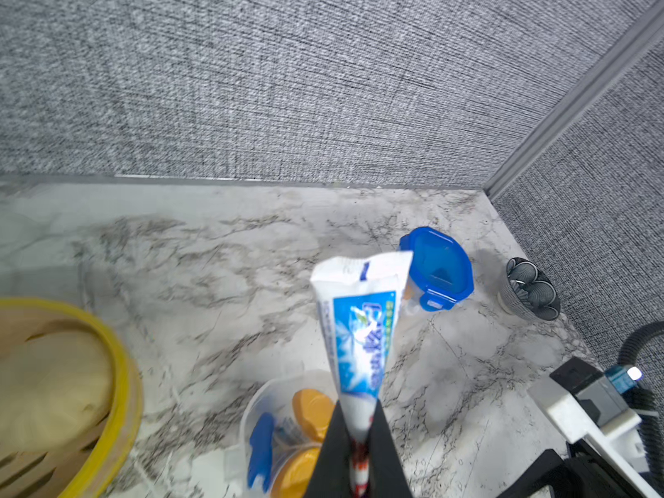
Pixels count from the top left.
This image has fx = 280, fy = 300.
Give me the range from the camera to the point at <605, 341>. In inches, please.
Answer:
20.9 in.
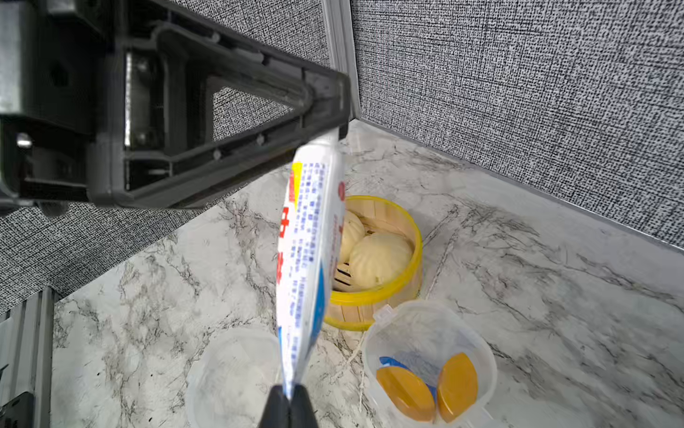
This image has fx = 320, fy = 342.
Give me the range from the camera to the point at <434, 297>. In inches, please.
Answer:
16.3 in.
